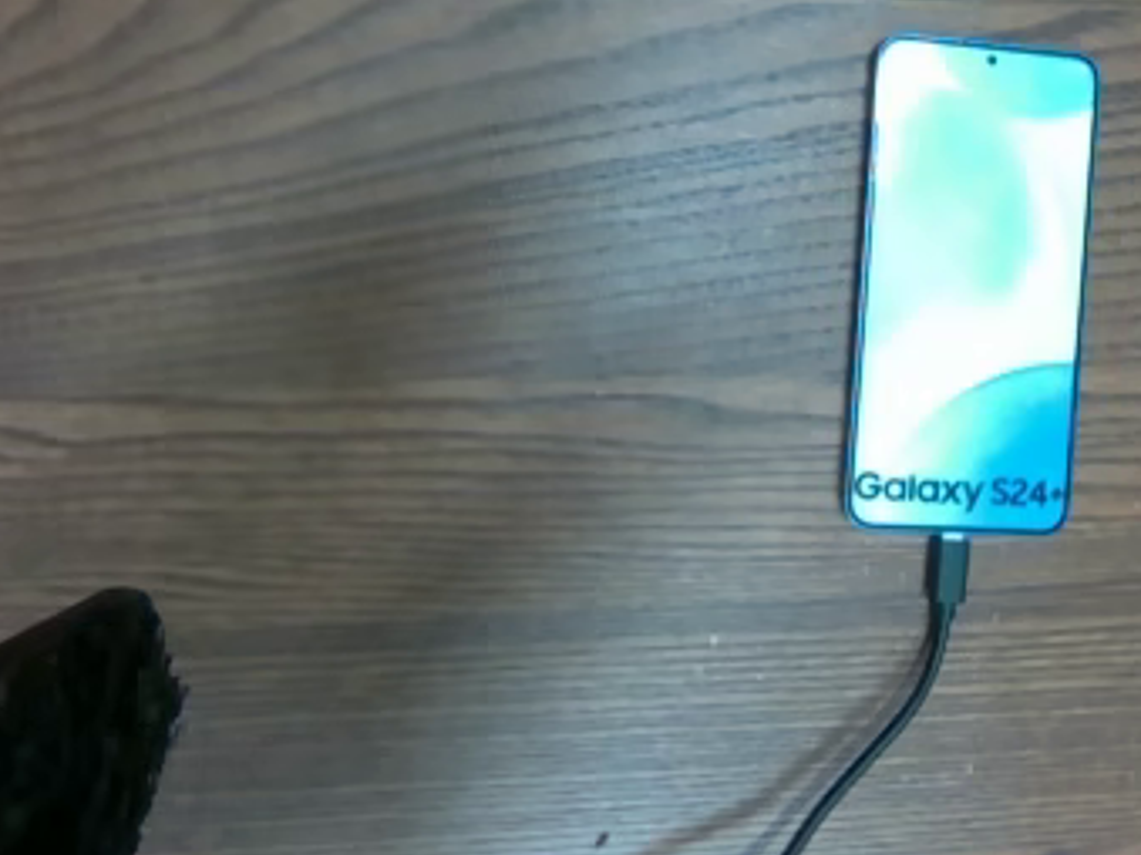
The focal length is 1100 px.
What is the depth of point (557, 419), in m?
0.342
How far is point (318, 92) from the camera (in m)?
0.331
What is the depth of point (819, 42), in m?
0.353
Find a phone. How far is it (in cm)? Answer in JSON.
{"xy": [984, 109], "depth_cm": 35.2}
